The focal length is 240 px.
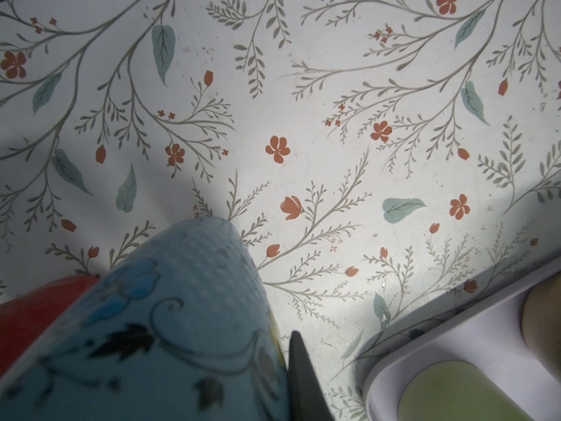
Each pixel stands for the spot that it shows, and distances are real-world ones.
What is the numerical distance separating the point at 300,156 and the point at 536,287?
20.3 centimetres

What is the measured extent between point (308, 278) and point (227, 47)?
0.527ft

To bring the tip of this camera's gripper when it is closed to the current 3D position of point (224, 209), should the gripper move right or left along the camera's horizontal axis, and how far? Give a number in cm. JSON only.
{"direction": "left", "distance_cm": 3.8}

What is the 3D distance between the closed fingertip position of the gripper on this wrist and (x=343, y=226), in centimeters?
10.3

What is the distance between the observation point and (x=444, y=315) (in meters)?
0.190

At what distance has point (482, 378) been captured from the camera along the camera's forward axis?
0.177 metres

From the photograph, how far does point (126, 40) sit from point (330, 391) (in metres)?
0.279

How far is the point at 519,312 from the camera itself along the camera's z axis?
0.189 m

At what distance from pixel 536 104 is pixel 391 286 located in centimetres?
16.2

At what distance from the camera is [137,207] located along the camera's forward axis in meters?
0.164

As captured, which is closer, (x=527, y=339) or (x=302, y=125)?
(x=302, y=125)

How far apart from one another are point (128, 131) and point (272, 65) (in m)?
0.105

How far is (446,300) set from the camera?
188 mm

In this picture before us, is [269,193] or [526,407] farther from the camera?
[526,407]

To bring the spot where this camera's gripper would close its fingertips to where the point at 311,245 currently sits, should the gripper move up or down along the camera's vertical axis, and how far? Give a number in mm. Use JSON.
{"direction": "up", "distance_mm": 27}

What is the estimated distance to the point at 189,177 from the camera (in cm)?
16.4

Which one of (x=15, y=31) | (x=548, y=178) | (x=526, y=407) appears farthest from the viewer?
(x=526, y=407)

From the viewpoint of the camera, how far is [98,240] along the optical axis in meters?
0.165

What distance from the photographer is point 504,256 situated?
0.612ft

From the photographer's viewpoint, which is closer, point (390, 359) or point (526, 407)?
point (390, 359)

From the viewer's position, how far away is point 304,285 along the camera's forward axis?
0.179m

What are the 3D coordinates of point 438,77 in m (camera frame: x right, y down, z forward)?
(0.111, -0.087, 0.166)

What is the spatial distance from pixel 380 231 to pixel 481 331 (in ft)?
0.376

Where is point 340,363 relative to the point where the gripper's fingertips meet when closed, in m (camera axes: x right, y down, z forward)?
(0.049, 0.063, 0.095)

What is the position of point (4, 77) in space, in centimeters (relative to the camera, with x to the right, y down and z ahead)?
(-17.6, -7.9, 14.9)

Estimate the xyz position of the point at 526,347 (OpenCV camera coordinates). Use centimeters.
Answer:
(20.2, 10.5, 19.4)

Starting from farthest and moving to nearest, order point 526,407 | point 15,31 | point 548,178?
1. point 526,407
2. point 548,178
3. point 15,31
